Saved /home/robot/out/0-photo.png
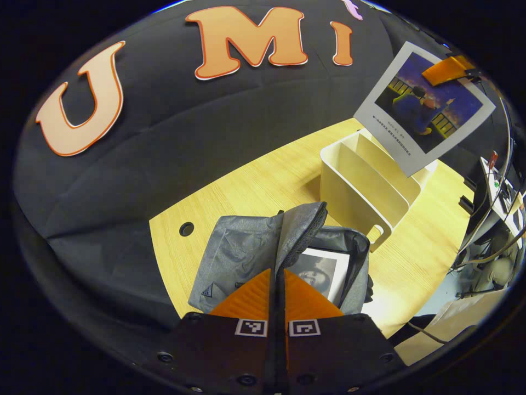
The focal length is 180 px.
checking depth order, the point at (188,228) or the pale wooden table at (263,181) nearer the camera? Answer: point at (188,228)
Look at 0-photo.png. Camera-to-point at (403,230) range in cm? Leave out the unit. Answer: 37.1
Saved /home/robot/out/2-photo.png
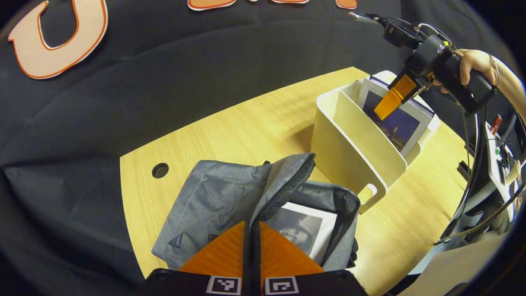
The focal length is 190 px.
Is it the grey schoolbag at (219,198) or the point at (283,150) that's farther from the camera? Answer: point at (283,150)
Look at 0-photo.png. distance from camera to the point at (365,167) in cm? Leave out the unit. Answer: 36.6
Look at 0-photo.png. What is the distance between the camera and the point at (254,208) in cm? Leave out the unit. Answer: 53.3
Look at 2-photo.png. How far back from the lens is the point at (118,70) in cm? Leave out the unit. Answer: 31.1
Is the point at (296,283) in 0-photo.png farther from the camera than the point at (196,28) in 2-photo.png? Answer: no
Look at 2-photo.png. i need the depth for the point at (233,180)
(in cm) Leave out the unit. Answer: 42.9
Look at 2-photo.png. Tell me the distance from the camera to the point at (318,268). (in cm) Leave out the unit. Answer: 7.7
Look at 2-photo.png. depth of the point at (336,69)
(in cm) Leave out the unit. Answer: 84.9
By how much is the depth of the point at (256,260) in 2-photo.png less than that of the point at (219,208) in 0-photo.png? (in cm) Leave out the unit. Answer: 46.9
